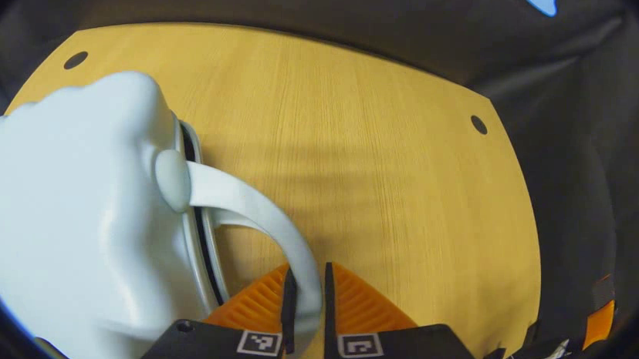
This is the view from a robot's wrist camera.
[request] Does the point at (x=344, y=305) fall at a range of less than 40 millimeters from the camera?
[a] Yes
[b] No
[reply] b
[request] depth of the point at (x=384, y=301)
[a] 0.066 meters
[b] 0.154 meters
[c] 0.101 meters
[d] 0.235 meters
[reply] c
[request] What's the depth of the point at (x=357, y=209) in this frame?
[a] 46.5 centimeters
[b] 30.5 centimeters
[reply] b
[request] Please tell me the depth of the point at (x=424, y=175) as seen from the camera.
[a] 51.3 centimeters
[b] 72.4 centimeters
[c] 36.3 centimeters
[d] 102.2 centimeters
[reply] c
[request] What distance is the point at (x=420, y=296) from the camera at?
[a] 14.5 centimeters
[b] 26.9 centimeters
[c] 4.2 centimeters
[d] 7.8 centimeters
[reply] b
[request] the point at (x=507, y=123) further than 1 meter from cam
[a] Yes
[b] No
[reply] b
